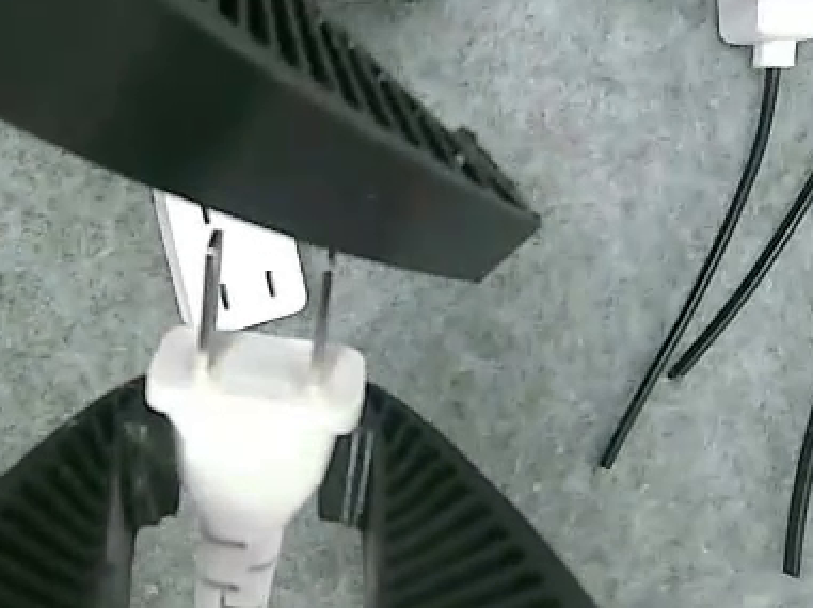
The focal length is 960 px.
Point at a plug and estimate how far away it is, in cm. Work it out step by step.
Pixel: (248, 385)
Edges: (148, 383), (327, 468)
Span in pixels = sqrt((327 - 148)^2 + (468 - 383)^2) = 198 px
True span ≈ 2.4 cm
Depth = focal length * true span / span in pixels = 960 * 2.4 / 198 = 11.6 cm
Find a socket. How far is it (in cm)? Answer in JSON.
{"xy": [263, 278], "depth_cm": 23.9}
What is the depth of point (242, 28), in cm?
8.5
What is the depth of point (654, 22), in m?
0.280
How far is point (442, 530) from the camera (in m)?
0.099
